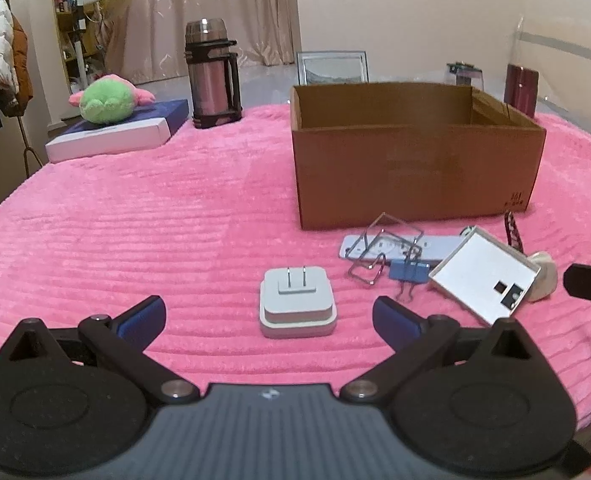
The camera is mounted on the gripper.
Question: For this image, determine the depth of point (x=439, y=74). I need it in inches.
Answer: The camera is separated from point (x=439, y=74) by 50.1 inches.

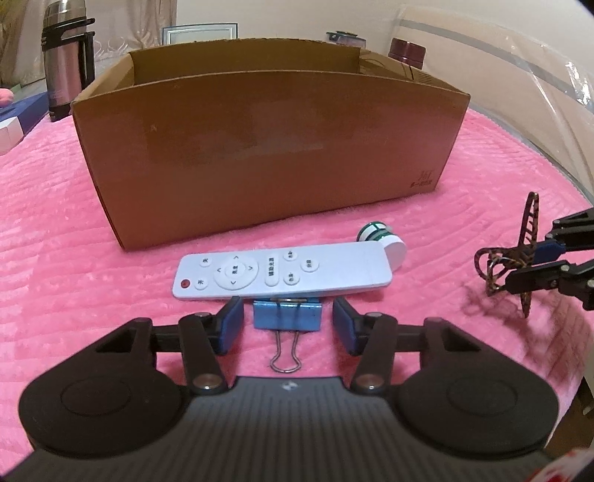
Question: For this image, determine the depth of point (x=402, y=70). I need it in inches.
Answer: The camera is separated from point (x=402, y=70) by 11.1 inches.

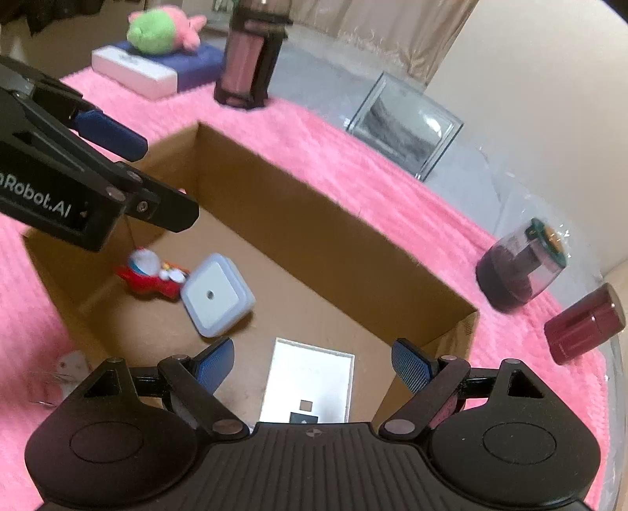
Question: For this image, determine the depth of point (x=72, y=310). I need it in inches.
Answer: The camera is separated from point (x=72, y=310) by 8.1 inches.

